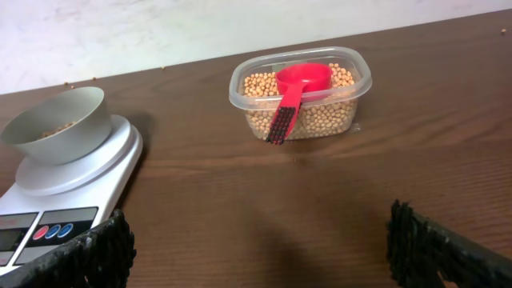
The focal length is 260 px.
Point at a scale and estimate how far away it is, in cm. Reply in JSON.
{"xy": [59, 200], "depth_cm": 28.7}
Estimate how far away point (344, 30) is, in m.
0.543
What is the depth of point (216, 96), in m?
0.447
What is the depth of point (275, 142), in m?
0.216
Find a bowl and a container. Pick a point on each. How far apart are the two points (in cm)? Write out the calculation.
Bowl: pixel (77, 105), depth ≈ 36.2 cm
Container: pixel (330, 105), depth ≈ 28.0 cm
Offset in the image plane ≈ 33.1 cm
Depth offset = 36.2 - 28.0 = 8.2 cm
Total distance = √(offset in the image plane² + depth offset²) = √(33.1² + 8.2²) = 34.1 cm
